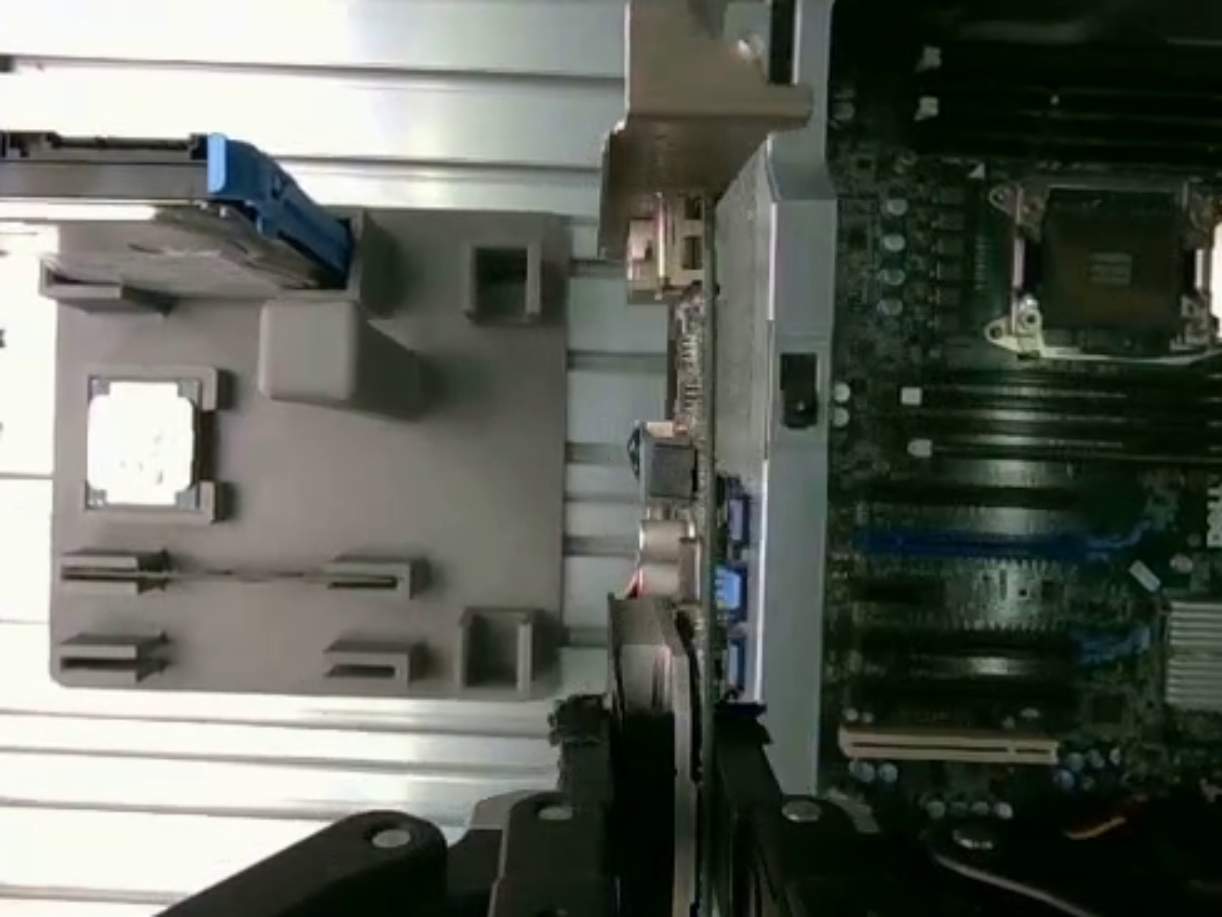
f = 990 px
(1) Does the motherboard at (1120, 408) come before or after the image centre in a right-to-left scan?
Solution: Before.
(2) Which side edge of the frame is the CPU socket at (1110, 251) closest to: right or left?
Solution: Right.
(3) Of two statements, 'the CPU socket is left of the centre' and 'the CPU socket is right of the centre', which is false, the first or the second?
Solution: The first.
